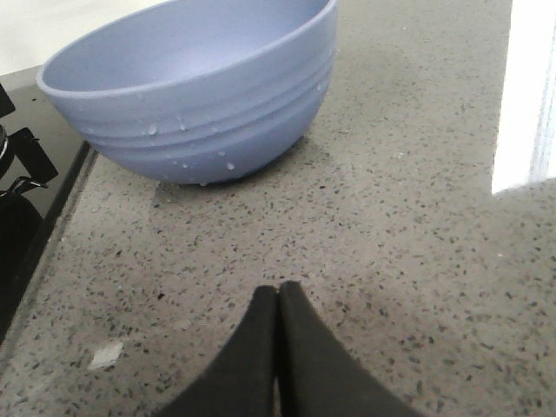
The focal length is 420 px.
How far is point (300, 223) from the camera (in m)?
0.192
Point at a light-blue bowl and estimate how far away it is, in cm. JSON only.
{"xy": [196, 82], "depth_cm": 15.6}
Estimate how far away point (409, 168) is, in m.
0.206
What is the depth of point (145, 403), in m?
0.139
